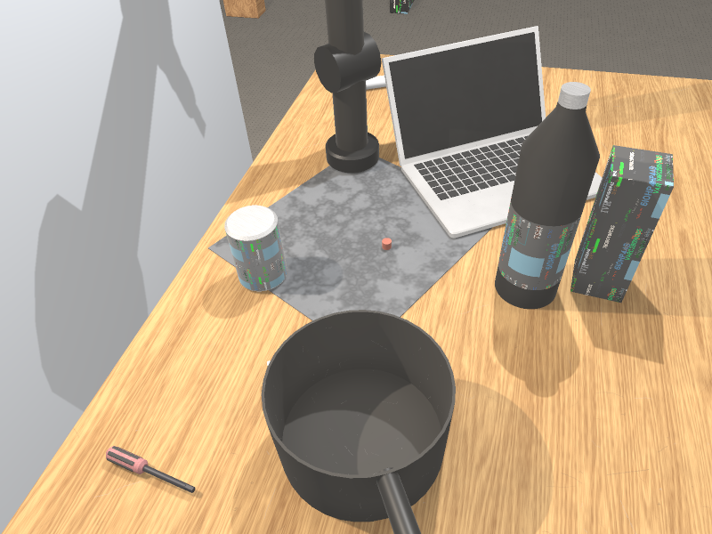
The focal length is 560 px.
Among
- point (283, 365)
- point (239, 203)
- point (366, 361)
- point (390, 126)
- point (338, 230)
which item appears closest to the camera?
point (283, 365)

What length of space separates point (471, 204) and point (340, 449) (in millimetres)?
474

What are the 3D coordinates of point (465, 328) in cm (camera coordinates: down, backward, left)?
(8.5, -76.5, -15.1)

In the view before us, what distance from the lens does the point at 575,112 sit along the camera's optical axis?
0.596 metres

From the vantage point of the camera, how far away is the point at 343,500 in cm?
55.1

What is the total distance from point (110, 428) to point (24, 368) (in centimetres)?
39.7

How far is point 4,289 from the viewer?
0.898 meters

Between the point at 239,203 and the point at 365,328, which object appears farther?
the point at 239,203

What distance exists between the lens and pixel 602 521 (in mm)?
581

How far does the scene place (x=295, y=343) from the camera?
63.4cm

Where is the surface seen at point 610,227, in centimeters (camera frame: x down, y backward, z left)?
(-5.0, -70.5, -32.3)

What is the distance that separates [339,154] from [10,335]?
635 mm

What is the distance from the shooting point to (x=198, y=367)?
0.739m

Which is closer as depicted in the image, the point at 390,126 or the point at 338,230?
the point at 338,230

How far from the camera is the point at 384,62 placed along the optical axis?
95.7 centimetres

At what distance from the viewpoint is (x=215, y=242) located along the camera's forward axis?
91.1 centimetres

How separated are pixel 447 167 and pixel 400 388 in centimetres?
46.2

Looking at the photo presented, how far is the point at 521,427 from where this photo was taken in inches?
25.93

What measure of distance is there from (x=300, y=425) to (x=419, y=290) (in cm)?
26.7

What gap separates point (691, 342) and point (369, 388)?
429mm

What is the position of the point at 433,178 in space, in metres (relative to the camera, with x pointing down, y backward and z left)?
(-0.156, -0.982, -0.137)

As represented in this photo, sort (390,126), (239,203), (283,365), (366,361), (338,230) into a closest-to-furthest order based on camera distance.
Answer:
(283,365) → (366,361) → (338,230) → (239,203) → (390,126)

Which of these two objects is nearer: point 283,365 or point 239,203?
point 283,365
